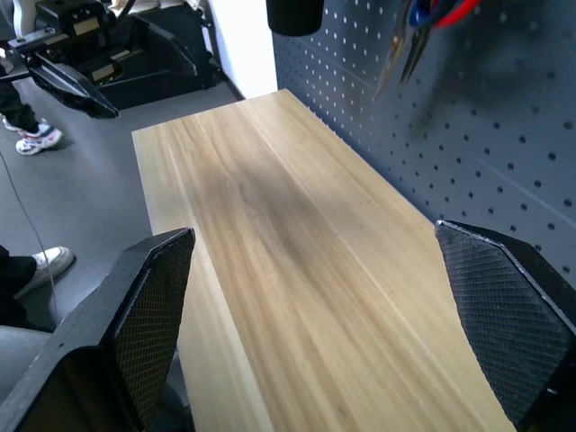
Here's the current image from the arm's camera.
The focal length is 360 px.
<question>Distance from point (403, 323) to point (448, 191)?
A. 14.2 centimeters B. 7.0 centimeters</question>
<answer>A</answer>
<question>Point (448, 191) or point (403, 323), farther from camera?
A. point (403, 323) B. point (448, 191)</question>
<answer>B</answer>
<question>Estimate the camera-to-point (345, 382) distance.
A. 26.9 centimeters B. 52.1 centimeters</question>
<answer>A</answer>
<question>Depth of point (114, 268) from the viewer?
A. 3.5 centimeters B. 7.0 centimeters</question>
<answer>B</answer>
